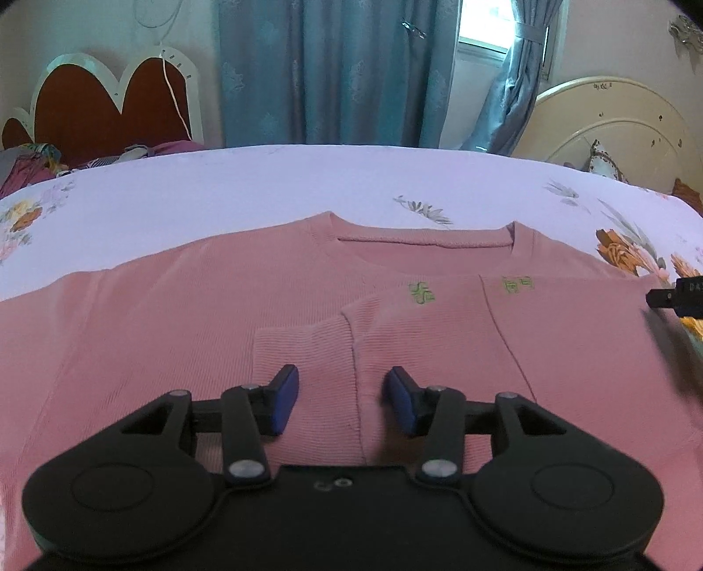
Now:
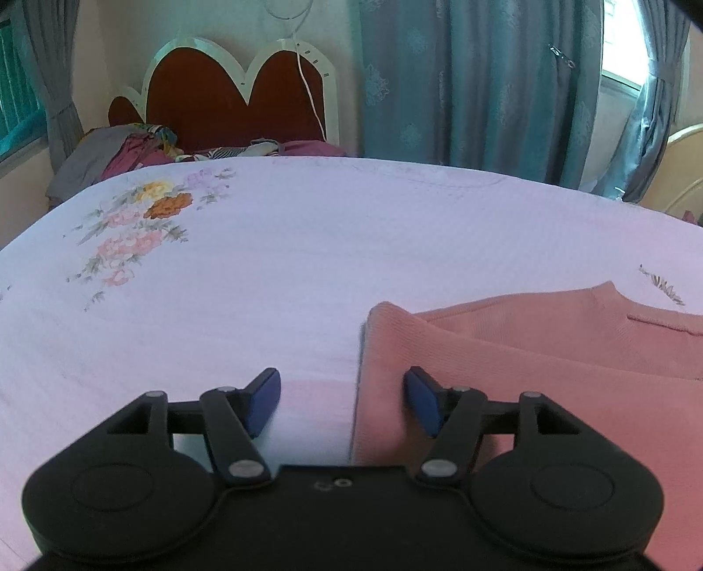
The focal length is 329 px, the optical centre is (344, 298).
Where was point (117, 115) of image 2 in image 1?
[10, 137]
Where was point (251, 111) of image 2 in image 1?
[124, 120]
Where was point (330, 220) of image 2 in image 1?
[118, 209]
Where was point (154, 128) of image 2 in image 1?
[40, 147]
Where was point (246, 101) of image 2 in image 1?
[120, 111]
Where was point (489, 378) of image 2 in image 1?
[160, 295]
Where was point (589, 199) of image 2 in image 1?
[374, 148]
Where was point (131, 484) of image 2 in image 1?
on the gripper
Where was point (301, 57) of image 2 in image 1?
[166, 62]
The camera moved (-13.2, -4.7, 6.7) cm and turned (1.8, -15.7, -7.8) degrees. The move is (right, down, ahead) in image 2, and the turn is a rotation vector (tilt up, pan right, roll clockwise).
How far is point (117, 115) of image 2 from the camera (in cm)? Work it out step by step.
In image 1: (10, 137)
Lens distortion: too large to triangulate
Depth ≈ 130.6 cm
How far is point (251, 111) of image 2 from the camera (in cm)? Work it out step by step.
In image 1: (124, 120)
Lens distortion: too large to triangulate
Depth ≈ 116.7 cm
